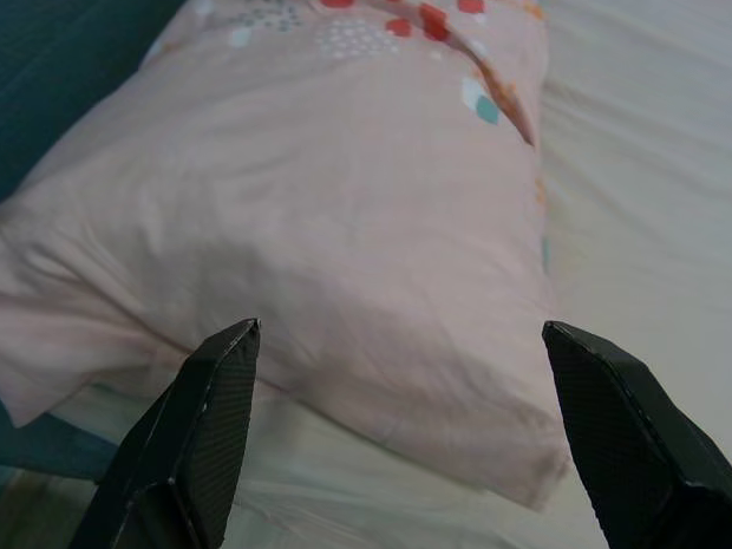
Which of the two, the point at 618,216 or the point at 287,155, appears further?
the point at 618,216

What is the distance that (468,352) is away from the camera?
0.707 feet

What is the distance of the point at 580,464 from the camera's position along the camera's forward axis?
93 mm

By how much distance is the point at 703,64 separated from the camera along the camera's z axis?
0.492m

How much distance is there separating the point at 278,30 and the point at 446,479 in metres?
0.327

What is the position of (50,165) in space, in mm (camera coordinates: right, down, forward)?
(-184, -63, 263)

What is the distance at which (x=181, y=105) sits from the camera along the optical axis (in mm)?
275

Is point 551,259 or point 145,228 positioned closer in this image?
point 145,228

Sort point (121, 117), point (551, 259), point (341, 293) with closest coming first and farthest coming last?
point (341, 293)
point (121, 117)
point (551, 259)

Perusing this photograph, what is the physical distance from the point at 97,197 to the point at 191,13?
0.208 meters

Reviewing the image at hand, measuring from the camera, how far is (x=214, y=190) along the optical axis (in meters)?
0.237

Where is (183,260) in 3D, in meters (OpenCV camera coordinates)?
(-0.092, -0.008, 0.232)

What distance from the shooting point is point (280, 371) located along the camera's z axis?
26.6 cm

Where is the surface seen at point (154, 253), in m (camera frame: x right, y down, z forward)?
(-0.109, -0.011, 0.234)

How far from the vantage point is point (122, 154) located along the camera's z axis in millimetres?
251

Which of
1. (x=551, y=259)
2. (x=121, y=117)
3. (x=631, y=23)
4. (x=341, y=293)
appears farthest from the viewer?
(x=631, y=23)

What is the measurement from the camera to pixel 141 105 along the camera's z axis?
0.283 meters

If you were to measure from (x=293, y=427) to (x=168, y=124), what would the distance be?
205mm

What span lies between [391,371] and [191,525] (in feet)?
0.537

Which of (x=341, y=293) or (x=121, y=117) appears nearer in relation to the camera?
(x=341, y=293)

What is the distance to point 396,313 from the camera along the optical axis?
0.216 m

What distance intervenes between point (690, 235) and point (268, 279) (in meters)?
0.351

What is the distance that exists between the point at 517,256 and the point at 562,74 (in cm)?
32.8
